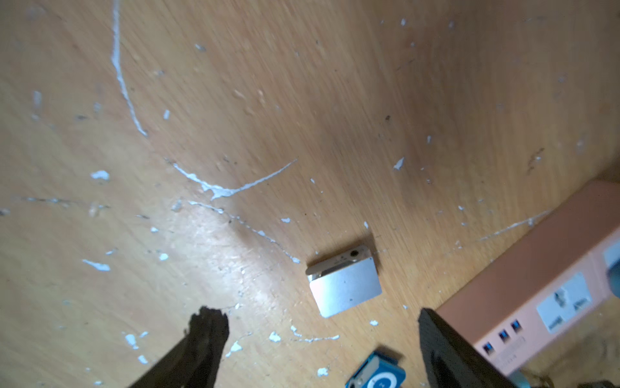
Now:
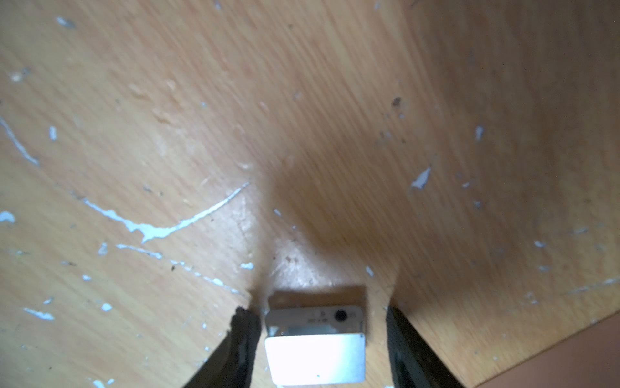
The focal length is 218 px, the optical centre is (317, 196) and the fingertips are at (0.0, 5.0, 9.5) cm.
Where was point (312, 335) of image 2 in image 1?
[340, 269]
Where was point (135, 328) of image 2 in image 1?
[183, 276]
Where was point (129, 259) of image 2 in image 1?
[196, 214]
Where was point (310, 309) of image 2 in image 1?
[333, 258]
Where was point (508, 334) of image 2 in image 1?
[446, 272]
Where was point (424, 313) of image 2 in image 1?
[398, 257]
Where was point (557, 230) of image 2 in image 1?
[469, 199]
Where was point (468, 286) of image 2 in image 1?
[424, 237]
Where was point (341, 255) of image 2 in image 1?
[350, 213]
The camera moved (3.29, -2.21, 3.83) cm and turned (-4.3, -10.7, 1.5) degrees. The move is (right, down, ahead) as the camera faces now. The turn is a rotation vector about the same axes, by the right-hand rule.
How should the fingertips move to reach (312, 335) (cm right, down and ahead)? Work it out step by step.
Same point in image 1: (340, 269)
Lens distortion: small
With the camera's turn undone = (340, 269) rotated by (4.3, 10.7, -1.5) degrees = (383, 252)
Disparity in y = 252 - 335 = -83 px
Pixels from centre = 252 - 196 = 56 px
Depth = (focal length * move down - pixels from centre * move ahead) / disparity = (218 * (-2.21) - 56 * 3.83) / (-83) = (-481.78 - 214.48) / (-83) = -696.26 / (-83) = 8.4 cm
Right of the camera: about -0.2 cm
Down from the camera: about 5.0 cm
From the fingertips = (right, down, depth) - fingertips = (-0.2, 5.0, 8.4) - (0.0, 5.0, 9.5) = (-0.2, 0.0, -1.1) cm
Is that point where the fingertips would close? yes
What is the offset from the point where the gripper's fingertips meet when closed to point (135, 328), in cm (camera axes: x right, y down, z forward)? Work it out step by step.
Same point in image 1: (183, 276)
Lens distortion: small
With the camera's turn undone = (183, 276) rotated by (4.3, 10.7, -1.5) degrees = (238, 254)
Disparity in x = 238 - 135 = 103 px
Pixels from centre = 238 - 317 = -79 px
Depth = (focal length * move right - pixels from centre * move ahead) / disparity = (218 * 3.29 - (-79) * 3.83) / 103 = (717.22 - (-302.57)) / 103 = 1019.79 / 103 = 9.9 cm
Right of the camera: about -8.3 cm
Down from the camera: about 5.6 cm
From the fingertips = (right, down, depth) - fingertips = (-8.3, 5.6, 9.9) - (0.0, 5.0, 9.5) = (-8.3, 0.6, 0.4) cm
Is that point where the fingertips would close? no
